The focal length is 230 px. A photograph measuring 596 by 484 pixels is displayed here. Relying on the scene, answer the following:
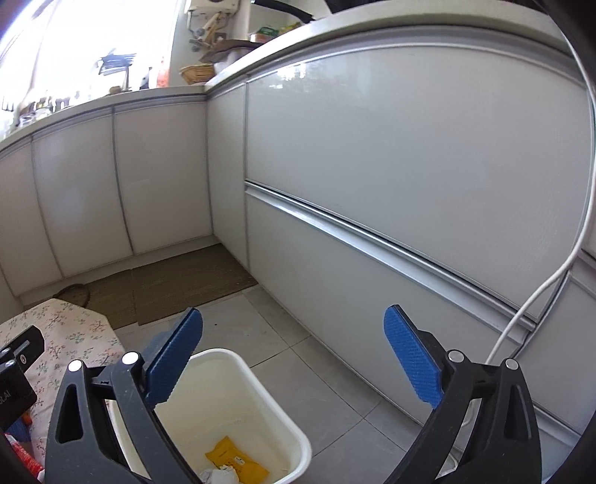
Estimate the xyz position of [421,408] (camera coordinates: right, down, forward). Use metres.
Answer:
(0.246, 0.312, 0.306)

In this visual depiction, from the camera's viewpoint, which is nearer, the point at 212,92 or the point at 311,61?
the point at 311,61

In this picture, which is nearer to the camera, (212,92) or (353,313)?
(353,313)

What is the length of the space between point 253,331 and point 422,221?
571 mm

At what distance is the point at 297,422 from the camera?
0.410 meters

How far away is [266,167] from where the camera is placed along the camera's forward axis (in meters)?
0.531

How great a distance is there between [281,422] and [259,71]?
69.4 cm

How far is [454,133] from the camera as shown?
0.192 metres

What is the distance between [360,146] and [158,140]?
0.797 m

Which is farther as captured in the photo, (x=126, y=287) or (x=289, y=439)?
(x=126, y=287)

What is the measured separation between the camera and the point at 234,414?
374 mm

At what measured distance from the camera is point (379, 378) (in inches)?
15.39

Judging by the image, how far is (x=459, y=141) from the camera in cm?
19.1

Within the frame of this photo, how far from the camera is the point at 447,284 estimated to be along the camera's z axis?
0.249m

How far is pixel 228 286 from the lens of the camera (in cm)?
84.1

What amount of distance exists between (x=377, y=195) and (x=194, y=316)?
292 mm

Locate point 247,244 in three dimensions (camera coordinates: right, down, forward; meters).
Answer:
(-0.150, -0.008, 0.736)
